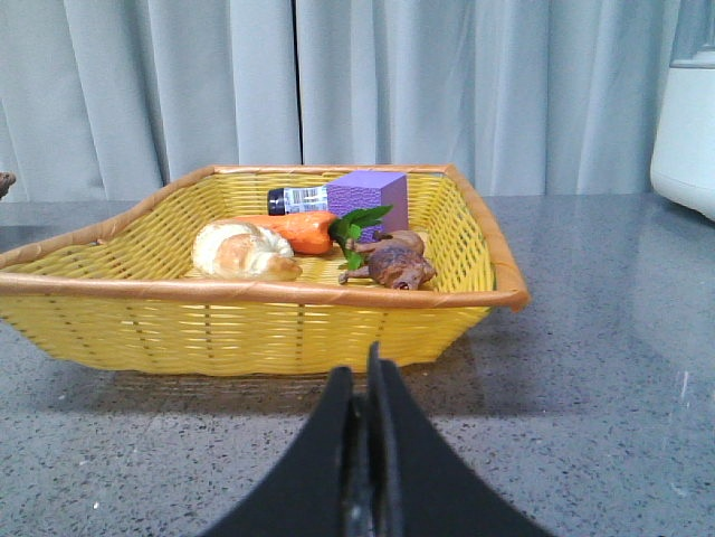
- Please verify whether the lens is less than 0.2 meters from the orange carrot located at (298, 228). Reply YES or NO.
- NO
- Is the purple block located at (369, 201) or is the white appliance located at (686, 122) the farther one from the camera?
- the white appliance
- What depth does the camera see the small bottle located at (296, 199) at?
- 0.565 meters
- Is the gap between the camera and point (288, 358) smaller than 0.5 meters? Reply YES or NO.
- YES
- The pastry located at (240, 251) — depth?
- 0.413 meters
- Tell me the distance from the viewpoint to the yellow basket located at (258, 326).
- 0.269 meters
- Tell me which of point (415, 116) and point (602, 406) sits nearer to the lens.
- point (602, 406)
